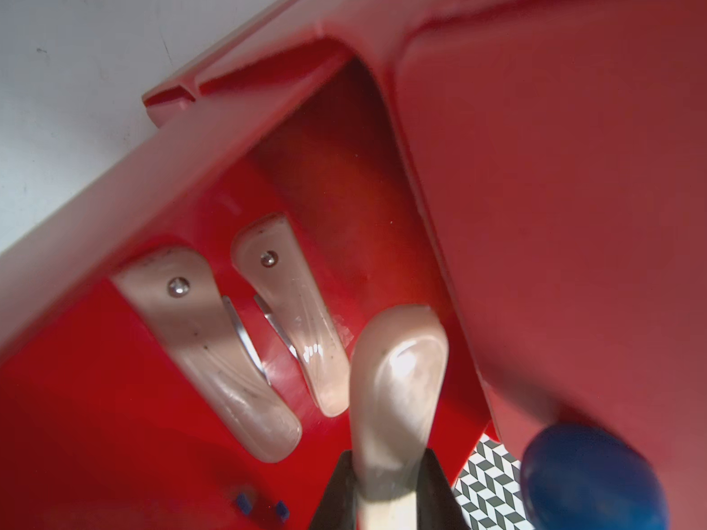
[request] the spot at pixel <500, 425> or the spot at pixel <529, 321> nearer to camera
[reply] The spot at pixel <529, 321> is closer to the camera.
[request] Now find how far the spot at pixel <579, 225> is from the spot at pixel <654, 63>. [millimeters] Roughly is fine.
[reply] It comes to 18 millimetres.
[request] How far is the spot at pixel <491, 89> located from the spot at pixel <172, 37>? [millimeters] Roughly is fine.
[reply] Approximately 154 millimetres.
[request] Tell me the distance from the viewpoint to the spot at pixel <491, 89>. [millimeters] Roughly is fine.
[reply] Looks like 39 millimetres.
